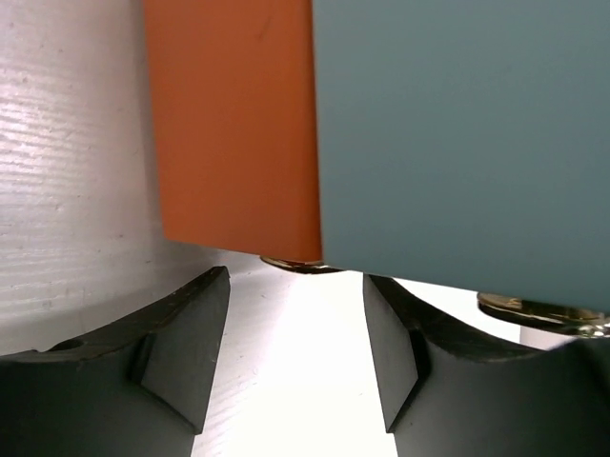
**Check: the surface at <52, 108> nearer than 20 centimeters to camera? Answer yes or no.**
Yes.

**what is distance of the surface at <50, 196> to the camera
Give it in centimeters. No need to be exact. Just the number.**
11

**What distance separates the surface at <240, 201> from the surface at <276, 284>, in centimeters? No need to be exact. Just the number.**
9

